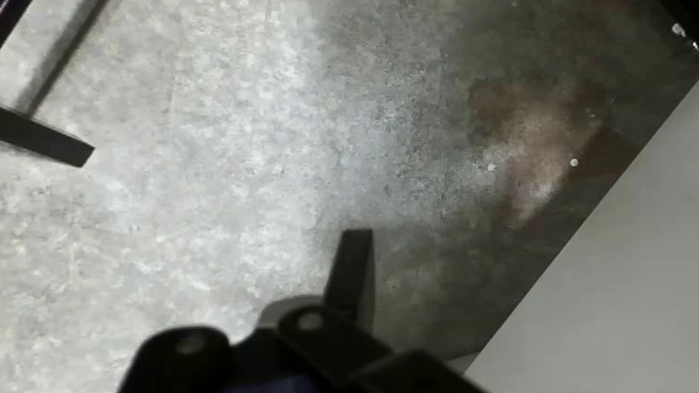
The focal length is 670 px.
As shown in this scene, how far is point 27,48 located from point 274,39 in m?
0.35

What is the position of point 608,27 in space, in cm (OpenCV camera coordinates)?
(37.1, -24.3, 92.0)

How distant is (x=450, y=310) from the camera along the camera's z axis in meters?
0.95

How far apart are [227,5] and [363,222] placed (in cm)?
36.9

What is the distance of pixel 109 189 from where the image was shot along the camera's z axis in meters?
0.99

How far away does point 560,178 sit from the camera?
0.93 metres

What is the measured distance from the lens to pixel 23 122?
78.0 cm

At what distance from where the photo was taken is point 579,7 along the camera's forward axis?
3.035ft

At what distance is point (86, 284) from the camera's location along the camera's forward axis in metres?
0.99

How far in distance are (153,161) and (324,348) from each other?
92.4 centimetres

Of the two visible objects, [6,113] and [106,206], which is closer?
[6,113]

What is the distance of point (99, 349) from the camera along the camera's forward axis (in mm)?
985

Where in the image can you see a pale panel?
(664,274)

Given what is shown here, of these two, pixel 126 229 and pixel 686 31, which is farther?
pixel 126 229

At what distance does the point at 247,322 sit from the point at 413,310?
0.23 m

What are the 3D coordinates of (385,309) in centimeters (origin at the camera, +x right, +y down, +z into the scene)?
(5.2, 16.0, 96.0)

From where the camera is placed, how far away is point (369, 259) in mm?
146
